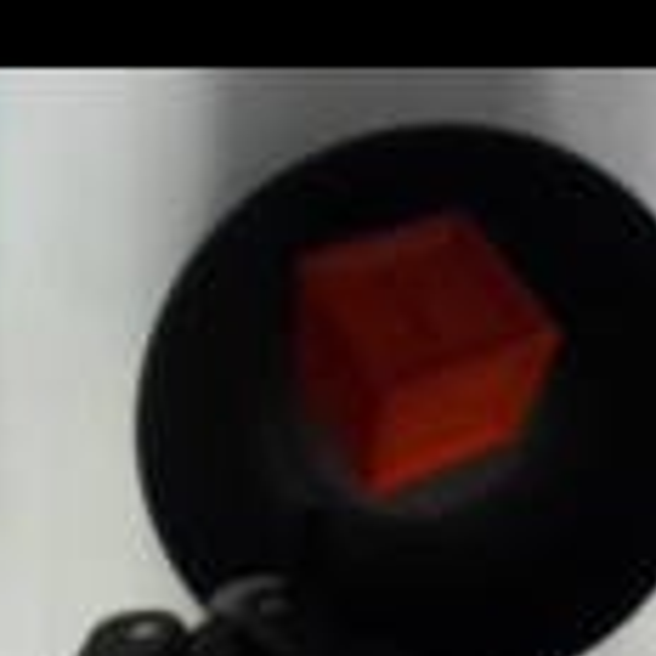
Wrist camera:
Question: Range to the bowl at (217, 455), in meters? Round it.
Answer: About 0.23m

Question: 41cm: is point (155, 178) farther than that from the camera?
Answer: No

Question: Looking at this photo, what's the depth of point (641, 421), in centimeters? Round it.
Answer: About 23cm

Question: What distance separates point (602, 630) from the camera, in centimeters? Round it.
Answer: About 21cm

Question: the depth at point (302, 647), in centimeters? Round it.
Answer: About 9cm

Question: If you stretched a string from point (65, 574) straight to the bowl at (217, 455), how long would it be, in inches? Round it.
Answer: About 3in

